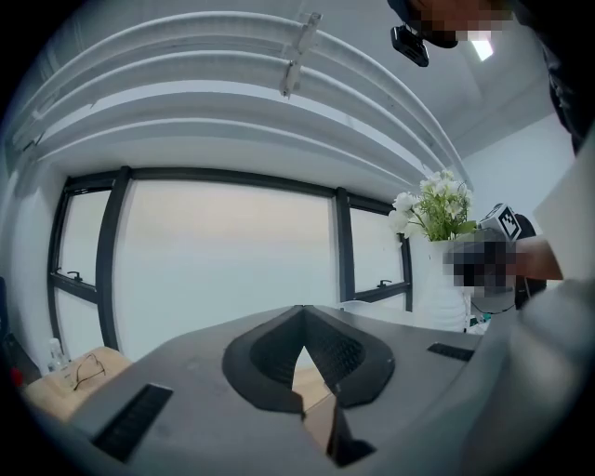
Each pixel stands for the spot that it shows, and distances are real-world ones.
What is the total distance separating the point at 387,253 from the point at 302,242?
867mm

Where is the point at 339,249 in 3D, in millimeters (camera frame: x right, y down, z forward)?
(294, 87, 1013)

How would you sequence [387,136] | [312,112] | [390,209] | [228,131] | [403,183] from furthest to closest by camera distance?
[390,209] > [403,183] > [387,136] > [312,112] > [228,131]

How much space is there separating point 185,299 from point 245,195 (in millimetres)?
733

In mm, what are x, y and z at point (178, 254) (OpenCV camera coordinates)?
(-693, 94, 659)

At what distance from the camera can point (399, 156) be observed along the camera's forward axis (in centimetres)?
91.2

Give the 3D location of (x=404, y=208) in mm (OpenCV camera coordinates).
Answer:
(182, -51, 209)

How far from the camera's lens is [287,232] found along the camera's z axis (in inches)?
36.62

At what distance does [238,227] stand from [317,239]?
1.775 ft

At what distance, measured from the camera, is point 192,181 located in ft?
2.47

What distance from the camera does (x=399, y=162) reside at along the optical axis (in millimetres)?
972

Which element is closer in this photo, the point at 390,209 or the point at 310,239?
the point at 310,239

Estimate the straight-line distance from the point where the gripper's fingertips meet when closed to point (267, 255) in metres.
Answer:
0.77

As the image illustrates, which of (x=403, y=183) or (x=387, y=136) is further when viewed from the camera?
(x=403, y=183)

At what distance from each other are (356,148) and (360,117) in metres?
0.28

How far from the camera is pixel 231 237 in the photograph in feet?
2.60

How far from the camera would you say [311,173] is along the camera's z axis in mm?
886

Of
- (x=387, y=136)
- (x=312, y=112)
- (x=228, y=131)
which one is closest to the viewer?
(x=228, y=131)

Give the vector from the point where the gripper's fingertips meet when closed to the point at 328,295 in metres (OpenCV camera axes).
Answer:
(0.198, 0.358, 0.844)

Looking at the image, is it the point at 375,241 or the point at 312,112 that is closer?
the point at 312,112

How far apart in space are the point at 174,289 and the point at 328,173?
1.19 metres

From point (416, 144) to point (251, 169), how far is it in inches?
46.87

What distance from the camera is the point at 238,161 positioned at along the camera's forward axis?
2.389ft

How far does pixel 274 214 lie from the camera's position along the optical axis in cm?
92.2

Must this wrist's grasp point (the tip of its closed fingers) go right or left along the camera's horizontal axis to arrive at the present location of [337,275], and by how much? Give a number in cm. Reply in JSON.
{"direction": "right", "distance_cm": 27.2}

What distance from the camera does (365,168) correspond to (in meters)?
0.85

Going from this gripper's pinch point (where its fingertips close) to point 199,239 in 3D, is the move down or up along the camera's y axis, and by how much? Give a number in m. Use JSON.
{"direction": "up", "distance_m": 0.044}
